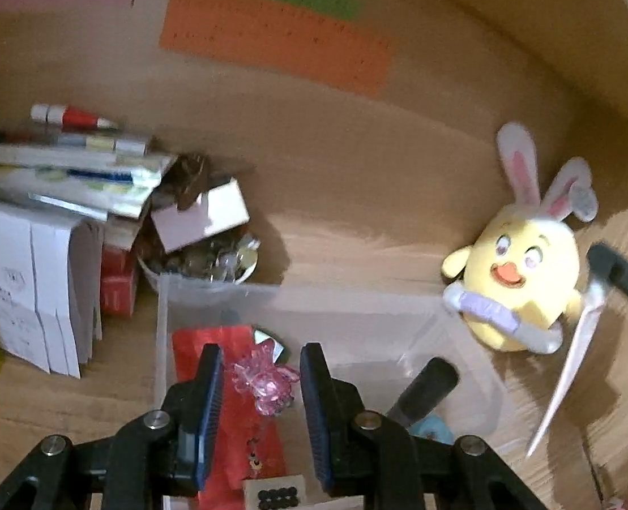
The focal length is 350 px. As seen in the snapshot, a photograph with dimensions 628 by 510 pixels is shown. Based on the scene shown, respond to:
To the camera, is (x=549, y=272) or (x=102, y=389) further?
(x=549, y=272)

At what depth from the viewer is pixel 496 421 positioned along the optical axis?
0.235 metres

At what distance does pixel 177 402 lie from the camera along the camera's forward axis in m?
0.085

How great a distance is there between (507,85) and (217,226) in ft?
1.197

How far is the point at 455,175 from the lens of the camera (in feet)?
1.286

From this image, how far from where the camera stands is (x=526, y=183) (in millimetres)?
376

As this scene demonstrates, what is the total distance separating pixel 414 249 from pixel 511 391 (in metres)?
0.224

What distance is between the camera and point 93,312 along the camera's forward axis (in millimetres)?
219

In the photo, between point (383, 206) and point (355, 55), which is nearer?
point (355, 55)

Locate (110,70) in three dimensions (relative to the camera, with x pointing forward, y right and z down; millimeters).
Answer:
(228, -166, -161)

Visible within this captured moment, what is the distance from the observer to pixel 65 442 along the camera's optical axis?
0.190ft

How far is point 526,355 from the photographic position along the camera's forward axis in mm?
422

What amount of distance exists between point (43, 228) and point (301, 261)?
0.294m

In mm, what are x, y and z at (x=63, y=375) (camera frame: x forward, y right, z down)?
(198, -184, 90)

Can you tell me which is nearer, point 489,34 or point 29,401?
point 29,401

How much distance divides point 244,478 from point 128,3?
35.2 cm

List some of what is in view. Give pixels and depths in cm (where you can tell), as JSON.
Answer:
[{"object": "pink crystal charm", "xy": [264, 382]}, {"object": "dark-capped tube", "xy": [426, 394], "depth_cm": 20.9}, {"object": "red packet", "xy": [230, 411], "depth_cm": 18.8}, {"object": "clear plastic box", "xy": [321, 298]}]

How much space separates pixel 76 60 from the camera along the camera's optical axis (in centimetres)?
21.0
